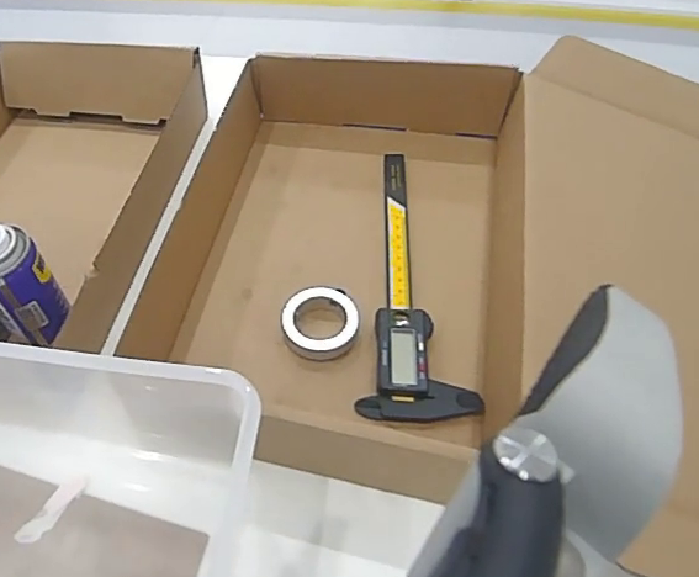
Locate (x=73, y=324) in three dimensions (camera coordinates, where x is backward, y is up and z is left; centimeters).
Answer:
(-34.1, -2.3, 16.8)

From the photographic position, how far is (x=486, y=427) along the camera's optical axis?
0.36 m

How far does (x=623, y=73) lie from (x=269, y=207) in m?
0.29

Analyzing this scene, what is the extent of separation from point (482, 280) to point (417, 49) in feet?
6.04

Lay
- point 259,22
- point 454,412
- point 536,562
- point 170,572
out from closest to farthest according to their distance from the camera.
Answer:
point 536,562 → point 170,572 → point 454,412 → point 259,22

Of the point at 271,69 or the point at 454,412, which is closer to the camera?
the point at 454,412

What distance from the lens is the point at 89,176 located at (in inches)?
19.32

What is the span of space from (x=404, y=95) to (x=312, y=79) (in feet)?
0.25

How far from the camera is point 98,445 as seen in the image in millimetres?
345

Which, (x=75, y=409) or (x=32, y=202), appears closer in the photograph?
(x=75, y=409)

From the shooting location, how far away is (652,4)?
2.23 m

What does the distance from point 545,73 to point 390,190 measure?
0.14 m

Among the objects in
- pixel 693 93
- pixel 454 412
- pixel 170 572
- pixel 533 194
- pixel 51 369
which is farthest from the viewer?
pixel 693 93

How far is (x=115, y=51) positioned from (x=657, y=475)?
527 millimetres

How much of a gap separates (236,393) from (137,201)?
20.1 cm

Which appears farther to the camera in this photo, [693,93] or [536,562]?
[693,93]

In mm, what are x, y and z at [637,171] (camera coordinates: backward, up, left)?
(-448, 79, -192)

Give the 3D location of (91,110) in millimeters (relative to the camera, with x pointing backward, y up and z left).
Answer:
(-522, 170, 238)

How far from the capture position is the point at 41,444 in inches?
13.50

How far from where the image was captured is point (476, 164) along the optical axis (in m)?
0.51

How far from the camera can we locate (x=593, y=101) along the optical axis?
48.3 cm

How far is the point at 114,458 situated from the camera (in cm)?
34.2

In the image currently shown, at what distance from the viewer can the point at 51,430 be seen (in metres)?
0.35
